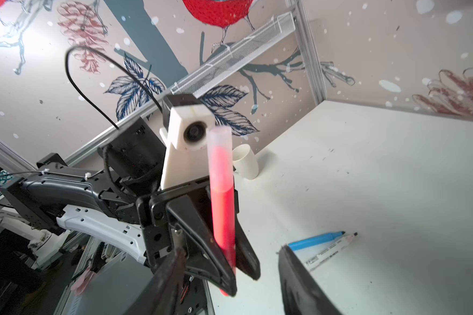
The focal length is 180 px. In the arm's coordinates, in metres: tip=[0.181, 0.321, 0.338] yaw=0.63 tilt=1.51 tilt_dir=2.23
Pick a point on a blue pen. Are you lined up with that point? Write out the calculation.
Blue pen: at (316, 241)
Going straight down, the gripper lands: below the image
Error right in the image ≈ 0.051 m
Error up in the image ≈ 0.187 m
Image right, in the arm's axes = (cos(yaw), sin(yaw)) = (cos(0.63), sin(0.63)) = (0.808, 0.589)
Image up, in the arm's axes = (-sin(yaw), cos(yaw)) = (-0.589, 0.808)
Move = error right · image right + error up · image up = 0.051 · (0.808, 0.589) + 0.187 · (-0.589, 0.808) = (-0.069, 0.181) m
Goal = tip + move = (0.181, 0.321) + (-0.069, 0.181) = (0.112, 0.502) m
Distance to move = √((-0.069)² + 0.181²) = 0.194 m
Lined up (within 0.02 m)? 0.194 ≥ 0.02, so no
